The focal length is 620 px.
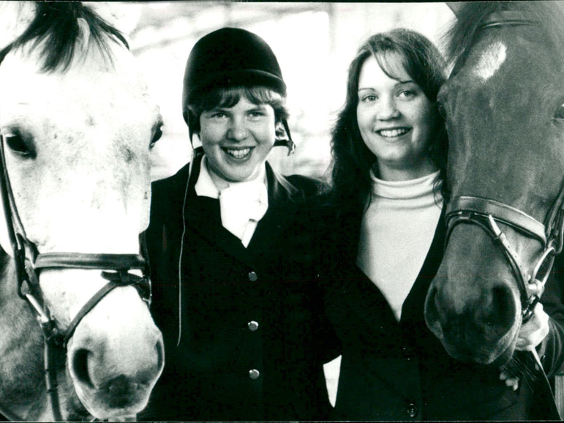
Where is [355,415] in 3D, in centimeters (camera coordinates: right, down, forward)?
(36, 100, 307)

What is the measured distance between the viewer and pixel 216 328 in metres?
2.97

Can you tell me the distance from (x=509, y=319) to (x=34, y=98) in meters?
2.40

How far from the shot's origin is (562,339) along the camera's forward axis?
3.11m

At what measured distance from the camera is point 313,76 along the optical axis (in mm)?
2999

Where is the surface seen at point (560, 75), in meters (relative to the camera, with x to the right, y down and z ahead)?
(1.32, -0.65, 2.96)

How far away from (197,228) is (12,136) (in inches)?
36.2

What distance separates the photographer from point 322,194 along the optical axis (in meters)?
3.05

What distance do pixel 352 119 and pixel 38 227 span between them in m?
1.52

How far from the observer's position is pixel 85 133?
273 cm

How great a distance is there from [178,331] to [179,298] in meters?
0.16

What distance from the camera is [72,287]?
271cm

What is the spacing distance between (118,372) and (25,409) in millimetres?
605

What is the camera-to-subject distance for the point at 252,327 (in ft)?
9.74

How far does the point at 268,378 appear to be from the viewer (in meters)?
2.99

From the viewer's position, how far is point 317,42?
3.01 m

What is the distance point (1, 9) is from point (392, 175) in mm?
1995

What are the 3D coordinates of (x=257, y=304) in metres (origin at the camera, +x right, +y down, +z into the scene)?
(-0.12, 0.44, 2.98)
